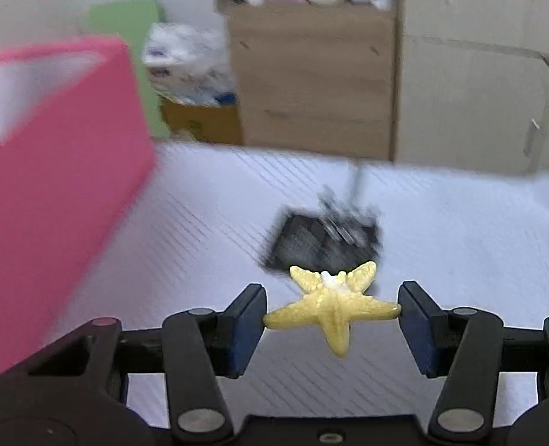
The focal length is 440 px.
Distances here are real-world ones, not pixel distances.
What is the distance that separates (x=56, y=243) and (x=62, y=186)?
3.3 cm

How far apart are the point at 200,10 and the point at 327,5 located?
0.579m

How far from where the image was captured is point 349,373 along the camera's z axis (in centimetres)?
19.6

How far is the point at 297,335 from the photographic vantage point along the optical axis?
0.214 metres

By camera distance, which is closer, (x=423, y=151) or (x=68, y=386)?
(x=68, y=386)

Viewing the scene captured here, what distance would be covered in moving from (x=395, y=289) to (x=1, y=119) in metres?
0.385

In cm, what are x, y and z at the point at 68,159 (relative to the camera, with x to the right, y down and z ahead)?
(-12.0, -3.4, 23.4)

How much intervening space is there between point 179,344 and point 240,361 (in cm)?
2.1

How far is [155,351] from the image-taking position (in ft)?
0.292

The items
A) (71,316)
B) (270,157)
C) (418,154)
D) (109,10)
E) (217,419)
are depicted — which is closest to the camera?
(217,419)

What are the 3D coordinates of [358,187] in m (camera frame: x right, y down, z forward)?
(0.057, -0.024, 0.293)

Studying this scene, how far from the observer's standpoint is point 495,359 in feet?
0.232

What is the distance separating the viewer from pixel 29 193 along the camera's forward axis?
0.207 meters

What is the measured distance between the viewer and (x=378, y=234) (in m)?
0.258

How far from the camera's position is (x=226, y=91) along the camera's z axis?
135.6 cm

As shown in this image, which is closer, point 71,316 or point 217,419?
point 217,419

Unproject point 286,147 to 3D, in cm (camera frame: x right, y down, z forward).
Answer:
(3.2, -21.8, 125.7)

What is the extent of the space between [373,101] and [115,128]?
0.891 metres

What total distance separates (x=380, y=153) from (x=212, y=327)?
1.111 m

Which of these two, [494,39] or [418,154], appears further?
[418,154]

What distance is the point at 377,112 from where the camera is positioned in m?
1.071

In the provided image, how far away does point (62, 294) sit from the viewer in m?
0.242

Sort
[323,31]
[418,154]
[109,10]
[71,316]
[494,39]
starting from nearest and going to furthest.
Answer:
[71,316]
[494,39]
[323,31]
[418,154]
[109,10]
